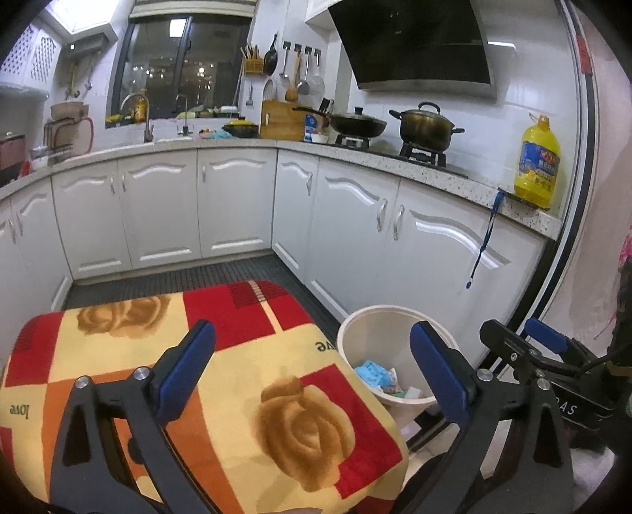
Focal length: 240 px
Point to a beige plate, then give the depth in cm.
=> I don't see the beige plate anywhere in the frame.
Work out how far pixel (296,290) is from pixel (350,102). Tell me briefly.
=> 135.2cm
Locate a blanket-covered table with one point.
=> (221,380)
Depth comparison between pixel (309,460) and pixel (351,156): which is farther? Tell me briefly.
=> That's pixel (351,156).
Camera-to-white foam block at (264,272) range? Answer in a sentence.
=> I can't tell, because I don't see any white foam block.
